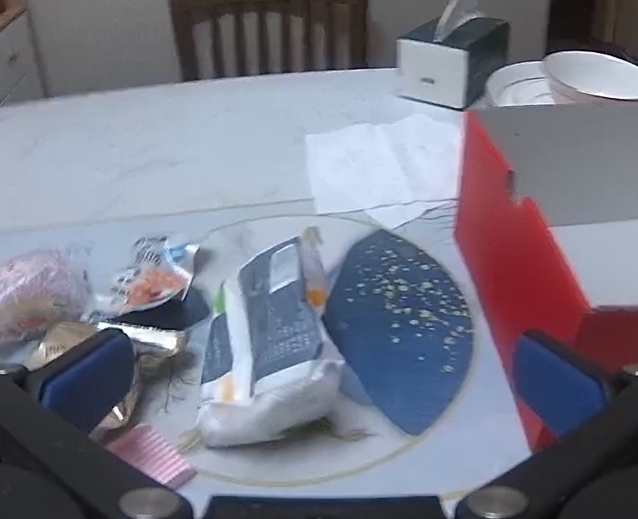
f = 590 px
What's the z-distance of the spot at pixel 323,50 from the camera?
129.5 centimetres.
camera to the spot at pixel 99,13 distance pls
121.7 centimetres.
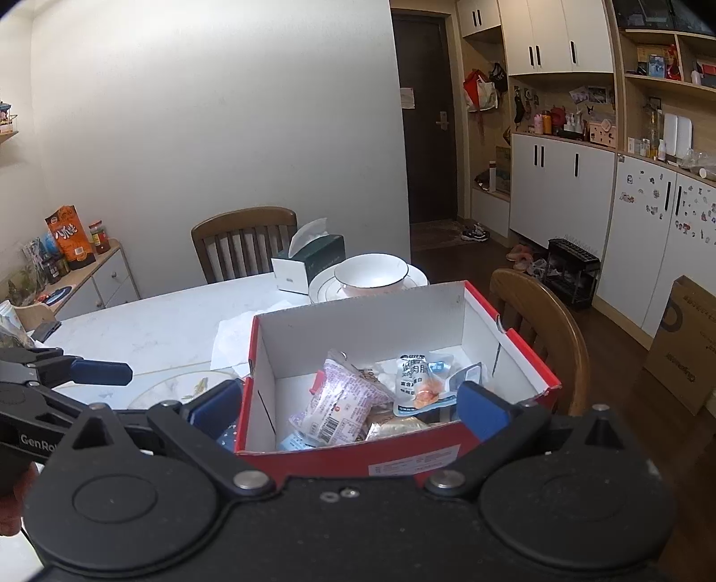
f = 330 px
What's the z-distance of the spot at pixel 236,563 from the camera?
3.5 centimetres.
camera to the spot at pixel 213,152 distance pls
112.5 centimetres.
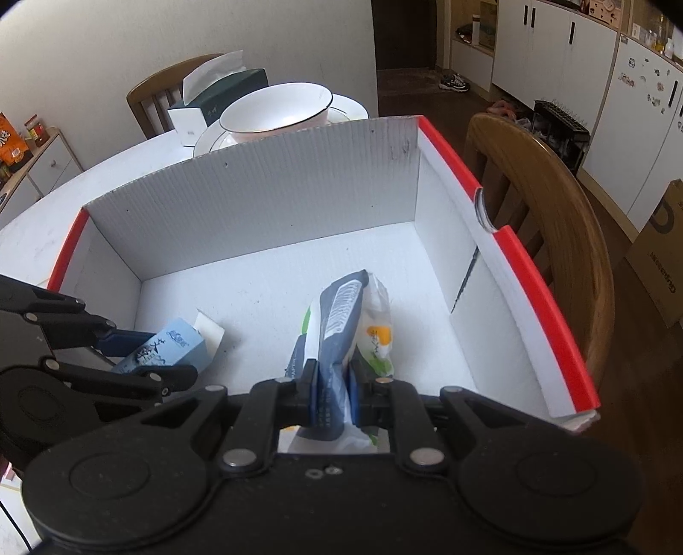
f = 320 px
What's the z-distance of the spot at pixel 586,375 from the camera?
8.9 centimetres.
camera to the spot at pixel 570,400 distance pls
9.2 centimetres.
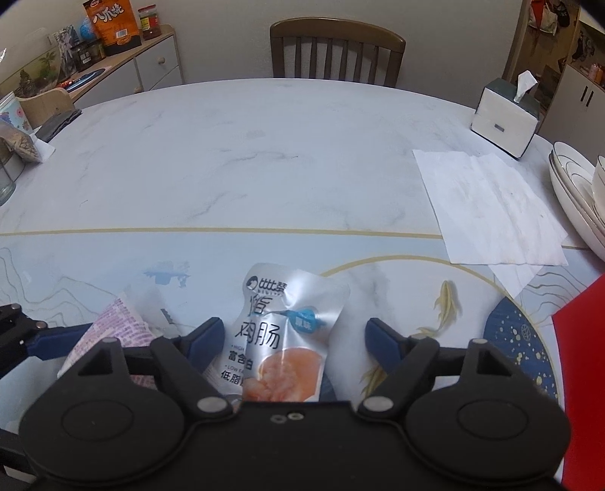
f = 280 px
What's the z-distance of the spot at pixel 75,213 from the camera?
21.6 centimetres.
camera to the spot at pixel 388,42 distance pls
66.5 centimetres.
